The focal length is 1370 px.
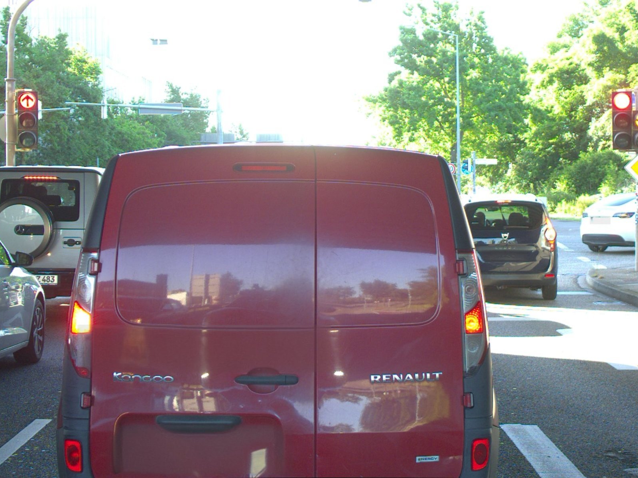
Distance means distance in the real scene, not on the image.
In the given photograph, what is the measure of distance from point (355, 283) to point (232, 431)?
715 millimetres

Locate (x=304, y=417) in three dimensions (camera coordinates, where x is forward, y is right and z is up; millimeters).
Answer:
(5061, -54, -657)

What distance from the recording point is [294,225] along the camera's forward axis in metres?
5.10

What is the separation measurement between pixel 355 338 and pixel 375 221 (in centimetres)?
44

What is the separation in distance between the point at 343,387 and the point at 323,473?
33 centimetres

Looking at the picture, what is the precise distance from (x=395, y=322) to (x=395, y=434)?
413mm

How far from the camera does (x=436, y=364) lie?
201 inches

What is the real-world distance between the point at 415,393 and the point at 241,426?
0.66m

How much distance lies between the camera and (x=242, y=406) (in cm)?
509

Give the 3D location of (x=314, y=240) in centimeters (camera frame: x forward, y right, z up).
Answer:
(512, -2, -1)

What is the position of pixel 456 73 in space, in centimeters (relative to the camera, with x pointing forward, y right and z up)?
(7275, 732, 875)

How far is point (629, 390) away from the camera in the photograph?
1123 centimetres

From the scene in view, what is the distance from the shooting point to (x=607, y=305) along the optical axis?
2027 cm

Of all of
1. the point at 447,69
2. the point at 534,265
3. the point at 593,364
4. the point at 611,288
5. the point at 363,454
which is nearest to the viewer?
the point at 363,454

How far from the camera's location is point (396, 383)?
201 inches

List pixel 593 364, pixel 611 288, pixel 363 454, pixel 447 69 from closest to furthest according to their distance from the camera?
pixel 363 454 → pixel 593 364 → pixel 611 288 → pixel 447 69

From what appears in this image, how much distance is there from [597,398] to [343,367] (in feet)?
20.8

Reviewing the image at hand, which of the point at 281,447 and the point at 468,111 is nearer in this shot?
the point at 281,447

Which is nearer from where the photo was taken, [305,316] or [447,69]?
[305,316]

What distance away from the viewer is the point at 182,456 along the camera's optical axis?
5040mm

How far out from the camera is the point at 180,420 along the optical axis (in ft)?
16.6

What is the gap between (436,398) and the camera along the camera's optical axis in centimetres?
512
